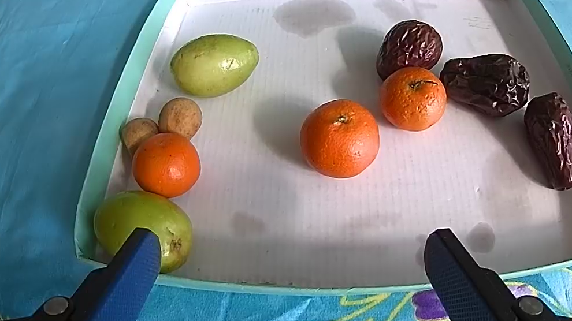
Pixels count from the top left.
Q: In the camera's image, would moving the green fruit at (212, 65) straight to the left head it toward the orange at (341, 130)?
A: no
Q: Counting the orange at (341, 130) and the green fruit at (212, 65), how many lie further right in the image than the green fruit at (212, 65): one or none?
A: one
